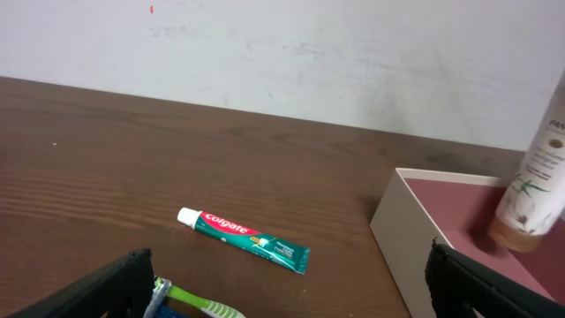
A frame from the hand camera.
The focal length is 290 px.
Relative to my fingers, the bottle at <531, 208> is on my right.
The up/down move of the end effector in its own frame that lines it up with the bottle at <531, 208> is 10 cm down.
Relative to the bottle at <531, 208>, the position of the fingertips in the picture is lower.
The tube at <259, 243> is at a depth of 30 cm.
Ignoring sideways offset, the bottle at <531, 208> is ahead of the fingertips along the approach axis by 17 cm.
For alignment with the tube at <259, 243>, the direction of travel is left.
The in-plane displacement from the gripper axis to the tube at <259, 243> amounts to 3 cm left and 14 cm down.
